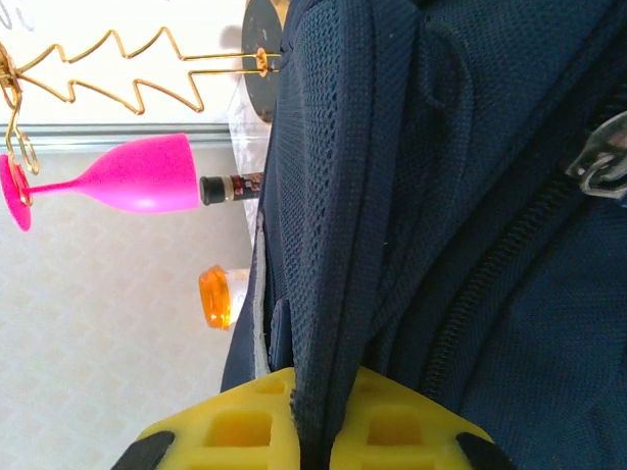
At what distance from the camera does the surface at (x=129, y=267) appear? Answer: Approx. 71.1 cm.
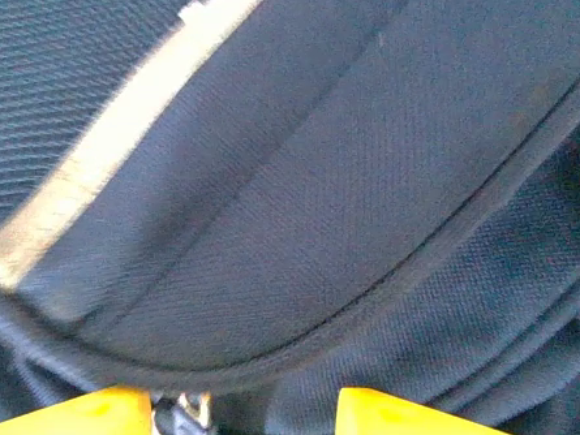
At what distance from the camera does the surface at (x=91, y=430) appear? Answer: Approx. 7.0 cm.
